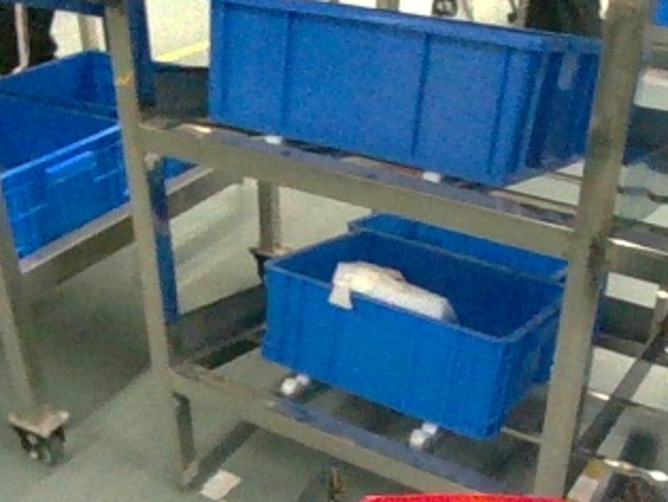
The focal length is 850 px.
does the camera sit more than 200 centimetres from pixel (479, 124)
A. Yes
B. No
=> B
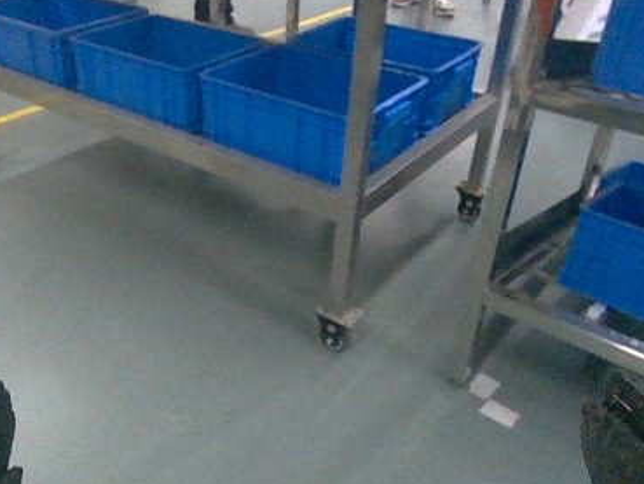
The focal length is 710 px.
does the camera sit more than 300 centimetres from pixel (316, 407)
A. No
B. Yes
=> A
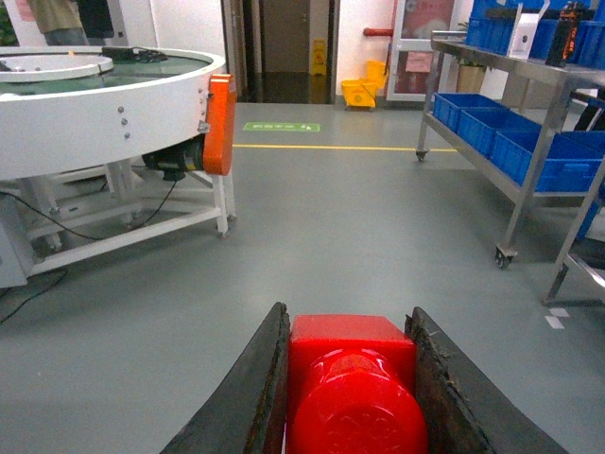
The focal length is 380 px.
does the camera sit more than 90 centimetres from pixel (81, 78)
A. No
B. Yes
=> B
